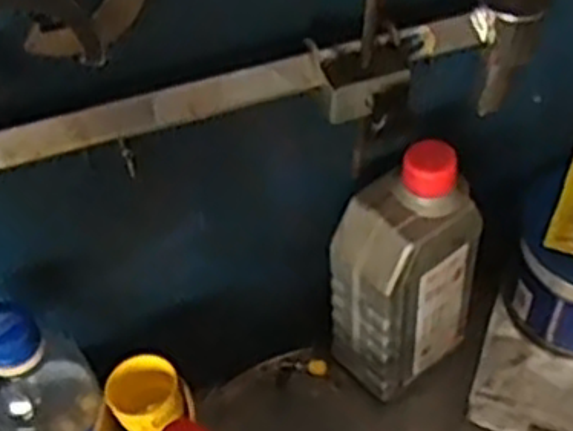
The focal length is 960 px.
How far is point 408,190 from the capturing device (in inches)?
21.43

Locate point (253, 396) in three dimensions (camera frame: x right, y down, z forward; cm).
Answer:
(-2.2, 11.9, 63.2)

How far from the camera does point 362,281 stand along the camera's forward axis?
1.826 feet

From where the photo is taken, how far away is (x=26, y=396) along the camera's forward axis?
52.0 cm

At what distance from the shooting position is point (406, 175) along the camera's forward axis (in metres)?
0.54

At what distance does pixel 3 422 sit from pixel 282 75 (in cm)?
24.1

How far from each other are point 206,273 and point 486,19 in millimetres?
227

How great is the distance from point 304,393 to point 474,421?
11.4 cm

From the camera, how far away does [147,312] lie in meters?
0.59

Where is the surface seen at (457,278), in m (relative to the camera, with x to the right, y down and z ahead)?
(0.106, 0.039, 0.590)

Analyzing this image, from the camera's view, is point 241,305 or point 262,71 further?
point 241,305

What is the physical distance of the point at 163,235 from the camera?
558mm

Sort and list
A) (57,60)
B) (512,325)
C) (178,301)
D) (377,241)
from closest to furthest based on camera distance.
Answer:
(57,60) → (377,241) → (178,301) → (512,325)

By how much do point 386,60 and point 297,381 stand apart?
0.818 feet

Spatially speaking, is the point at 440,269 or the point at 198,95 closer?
the point at 198,95

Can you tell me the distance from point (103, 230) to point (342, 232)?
0.13 metres

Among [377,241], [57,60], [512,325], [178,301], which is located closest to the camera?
[57,60]

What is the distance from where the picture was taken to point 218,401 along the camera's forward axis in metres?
0.65

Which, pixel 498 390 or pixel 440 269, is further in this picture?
pixel 498 390

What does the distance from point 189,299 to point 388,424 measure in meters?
0.17

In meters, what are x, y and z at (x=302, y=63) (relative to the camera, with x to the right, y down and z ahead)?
(0.008, -0.075, 0.481)

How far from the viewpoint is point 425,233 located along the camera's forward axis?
0.54 m

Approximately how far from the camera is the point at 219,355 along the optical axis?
2.130 ft
